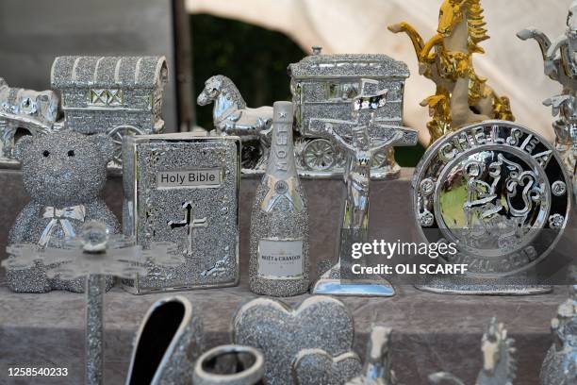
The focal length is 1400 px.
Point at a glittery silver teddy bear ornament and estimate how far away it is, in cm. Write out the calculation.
Pixel: (59, 199)
Opposite edges: (35, 292), (76, 133)
Apparent size = √((76 − 35)² + (292 − 133)²) = 164 px
Physical size ≈ 26.3 cm
Distance = focal length × physical size ÷ apparent size = 1400 × 26.3 ÷ 164 = 224.5 cm
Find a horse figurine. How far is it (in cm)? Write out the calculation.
Pixel: (237, 115)
Opposite edges: (206, 81), (268, 157)
Apparent size = √((268 − 206)² + (157 − 81)²) = 98 px
Physical size ≈ 16.5 cm
Distance = focal length × physical size ÷ apparent size = 1400 × 16.5 ÷ 98 = 235.7 cm
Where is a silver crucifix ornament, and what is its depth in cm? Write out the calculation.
Pixel: (359, 186)
Opposite edges: (348, 293), (367, 80)
Apparent size = √((367 − 348)² + (293 − 80)²) = 214 px
Physical size ≈ 34.3 cm
Distance = focal length × physical size ÷ apparent size = 1400 × 34.3 ÷ 214 = 224.4 cm
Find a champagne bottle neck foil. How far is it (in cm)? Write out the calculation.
Pixel: (282, 161)
Opposite edges: (270, 210), (282, 102)
Apparent size = √((282 − 270)² + (210 − 102)²) = 109 px
Physical size ≈ 17.3 cm
Distance = focal length × physical size ÷ apparent size = 1400 × 17.3 ÷ 109 = 222.2 cm
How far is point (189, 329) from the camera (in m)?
1.86
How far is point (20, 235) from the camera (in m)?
2.25
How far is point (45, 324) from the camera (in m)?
2.13
